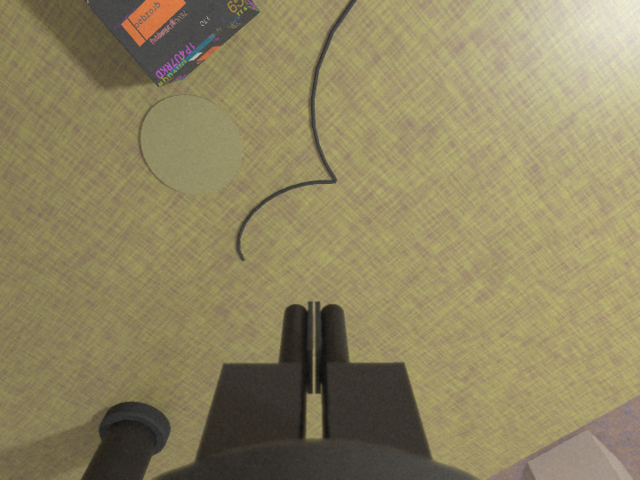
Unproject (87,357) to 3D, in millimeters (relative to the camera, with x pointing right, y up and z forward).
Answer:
(-292, -148, 528)

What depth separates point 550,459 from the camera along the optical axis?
1659 millimetres

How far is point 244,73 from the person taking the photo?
38.1 centimetres

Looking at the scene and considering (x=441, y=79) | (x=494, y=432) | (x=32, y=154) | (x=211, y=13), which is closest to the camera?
(x=211, y=13)

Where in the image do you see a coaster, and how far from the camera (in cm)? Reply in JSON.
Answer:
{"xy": [191, 144], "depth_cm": 40.5}

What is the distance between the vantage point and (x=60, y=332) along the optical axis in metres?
0.511

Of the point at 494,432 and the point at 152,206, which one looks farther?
the point at 494,432

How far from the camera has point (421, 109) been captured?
39.5cm

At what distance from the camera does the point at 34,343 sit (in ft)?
1.699

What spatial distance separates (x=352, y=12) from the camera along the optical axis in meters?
0.360

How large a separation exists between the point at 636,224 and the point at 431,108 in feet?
0.859

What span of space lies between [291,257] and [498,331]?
0.881 feet

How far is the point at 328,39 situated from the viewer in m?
0.366

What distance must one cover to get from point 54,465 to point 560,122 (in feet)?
2.602

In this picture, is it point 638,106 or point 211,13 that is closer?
point 211,13

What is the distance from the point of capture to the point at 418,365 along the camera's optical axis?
0.534 meters

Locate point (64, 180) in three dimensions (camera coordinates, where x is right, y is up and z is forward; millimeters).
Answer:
(-259, 60, 426)

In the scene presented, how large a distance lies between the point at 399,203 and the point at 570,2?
224 mm
